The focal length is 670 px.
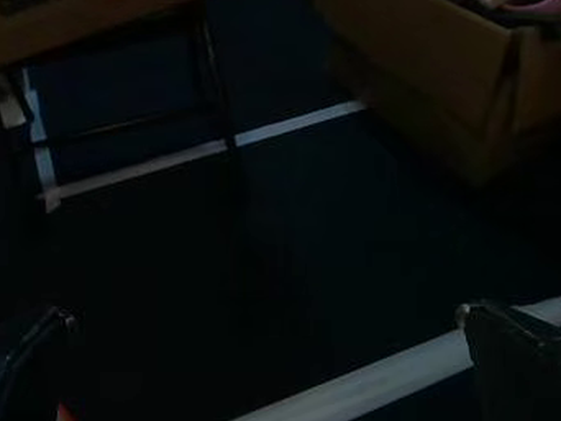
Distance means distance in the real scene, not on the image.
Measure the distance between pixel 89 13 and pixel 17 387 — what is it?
94.9 centimetres

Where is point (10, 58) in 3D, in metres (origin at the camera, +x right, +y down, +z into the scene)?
(-0.383, -0.217, 0.930)

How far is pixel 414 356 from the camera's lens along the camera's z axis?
38.45 inches

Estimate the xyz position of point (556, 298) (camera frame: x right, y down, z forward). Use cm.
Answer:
(41.1, 13.3, 103.6)

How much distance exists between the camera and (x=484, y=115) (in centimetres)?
110.6

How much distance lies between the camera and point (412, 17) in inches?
45.24

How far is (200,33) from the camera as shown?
1162mm

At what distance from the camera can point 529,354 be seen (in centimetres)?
9.2

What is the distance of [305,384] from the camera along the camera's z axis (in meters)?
0.959

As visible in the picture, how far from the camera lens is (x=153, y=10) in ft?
3.258

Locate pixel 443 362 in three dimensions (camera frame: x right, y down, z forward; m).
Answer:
(0.230, 0.217, 0.967)

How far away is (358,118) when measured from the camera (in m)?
1.402

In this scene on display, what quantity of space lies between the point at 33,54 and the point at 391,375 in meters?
0.685

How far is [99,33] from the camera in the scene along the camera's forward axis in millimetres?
979

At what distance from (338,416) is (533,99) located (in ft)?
1.893
